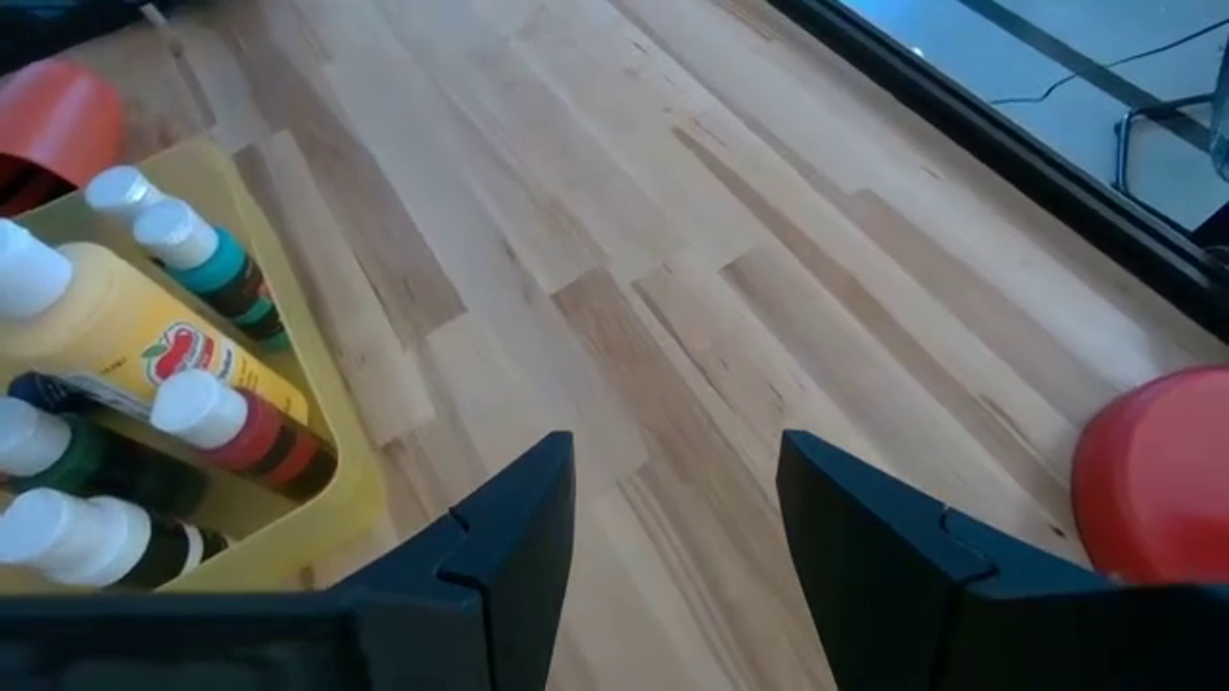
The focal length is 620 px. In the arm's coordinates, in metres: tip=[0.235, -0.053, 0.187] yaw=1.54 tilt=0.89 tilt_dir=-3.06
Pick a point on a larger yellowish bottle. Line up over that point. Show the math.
Larger yellowish bottle: pixel (96, 329)
Where the gripper would land: (710, 603)
Offset right in the picture: about -0.211 m
Offset up in the picture: about 0.078 m
Picture right, in the arm's axes = (cos(yaw), sin(yaw)) = (cos(1.54), sin(1.54)) = (0.031, 1.000)
Picture up, in the arm's axes = (-sin(yaw), cos(yaw)) = (-1.000, 0.031)
Move = offset right * picture right + offset up * picture up = -0.211 * (0.031, 1.000) + 0.078 * (-1.000, 0.031) = (-0.085, -0.209) m
New position = tip + move = (0.235, -0.053) + (-0.085, -0.209) = (0.150, -0.262) m
Distance to move = sqrt((-0.085)^2 + (-0.209)^2) = 0.226 m
Lined up before the move (within 0.02 m)? 0.226 >= 0.02, so no
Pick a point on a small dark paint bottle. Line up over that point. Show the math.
Small dark paint bottle: pixel (233, 425)
Where the gripper would land: (710, 603)
Offset right in the picture: about -0.187 m
Offset up in the picture: about 0.058 m
Picture right, in the arm's axes = (cos(yaw), sin(yaw)) = (cos(1.54), sin(1.54)) = (0.031, 1.000)
Picture up, in the arm's axes = (-sin(yaw), cos(yaw)) = (-1.000, 0.031)
Move = offset right * picture right + offset up * picture up = -0.187 * (0.031, 1.000) + 0.058 * (-1.000, 0.031) = (-0.064, -0.185) m
New position = tip + move = (0.235, -0.053) + (-0.064, -0.185) = (0.171, -0.238) m
Distance to move = sqrt((-0.064)^2 + (-0.185)^2) = 0.196 m
Lined up before the move (within 0.02 m)? 0.196 >= 0.02, so no
